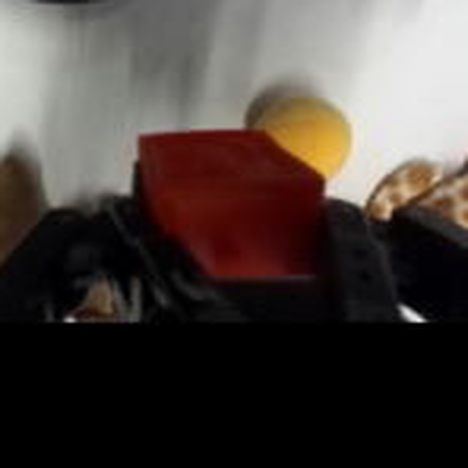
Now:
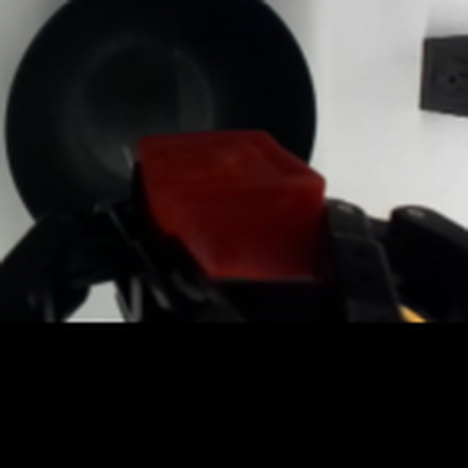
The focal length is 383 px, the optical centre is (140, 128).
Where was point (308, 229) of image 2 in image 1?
on the gripper
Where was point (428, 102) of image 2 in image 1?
out of view
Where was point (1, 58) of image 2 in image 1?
out of view
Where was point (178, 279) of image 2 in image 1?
on the gripper
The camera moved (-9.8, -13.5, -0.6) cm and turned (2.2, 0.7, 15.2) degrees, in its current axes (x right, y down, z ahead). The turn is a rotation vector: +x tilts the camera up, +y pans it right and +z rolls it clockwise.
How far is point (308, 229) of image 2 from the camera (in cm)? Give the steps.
Same point in image 1: it moves with the camera, so can't triangulate
Estimated depth ≈ 11.1 cm
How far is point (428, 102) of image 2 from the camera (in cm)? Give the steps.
Same point in image 1: out of view, so can't triangulate
Estimated depth ≈ 29.6 cm
